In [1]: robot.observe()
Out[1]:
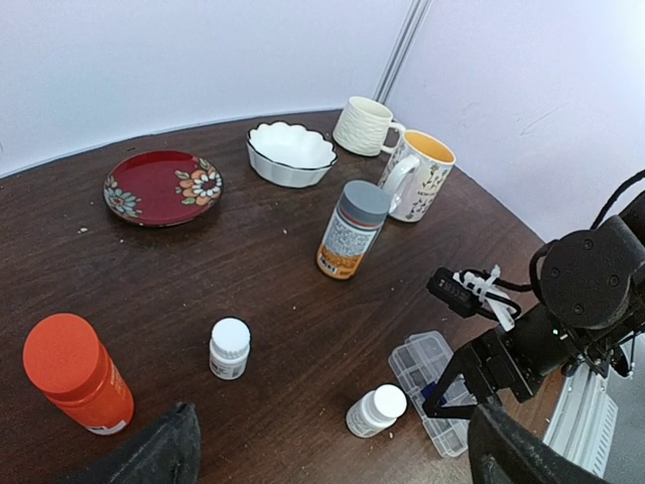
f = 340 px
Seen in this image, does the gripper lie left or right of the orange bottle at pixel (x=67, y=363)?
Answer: right
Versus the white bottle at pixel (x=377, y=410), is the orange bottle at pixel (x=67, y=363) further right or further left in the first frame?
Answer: left
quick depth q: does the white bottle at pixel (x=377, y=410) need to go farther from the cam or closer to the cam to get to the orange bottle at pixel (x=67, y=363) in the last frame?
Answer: closer
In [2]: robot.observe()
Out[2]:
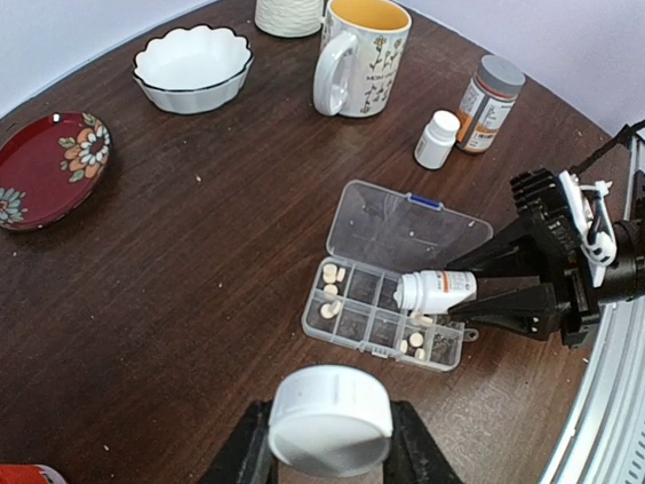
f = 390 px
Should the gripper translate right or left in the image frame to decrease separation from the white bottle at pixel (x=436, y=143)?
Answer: right
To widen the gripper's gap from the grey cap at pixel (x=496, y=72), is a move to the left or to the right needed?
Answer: left
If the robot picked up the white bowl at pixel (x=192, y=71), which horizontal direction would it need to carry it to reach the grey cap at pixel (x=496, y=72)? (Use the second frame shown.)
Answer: right
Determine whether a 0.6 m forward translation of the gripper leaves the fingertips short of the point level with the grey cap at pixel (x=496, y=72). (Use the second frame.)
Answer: no
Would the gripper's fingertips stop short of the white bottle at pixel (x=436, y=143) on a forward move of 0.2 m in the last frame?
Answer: yes
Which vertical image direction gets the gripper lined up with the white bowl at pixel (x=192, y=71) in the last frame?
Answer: up
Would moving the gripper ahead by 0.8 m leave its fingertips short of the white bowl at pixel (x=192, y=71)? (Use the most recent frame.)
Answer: no
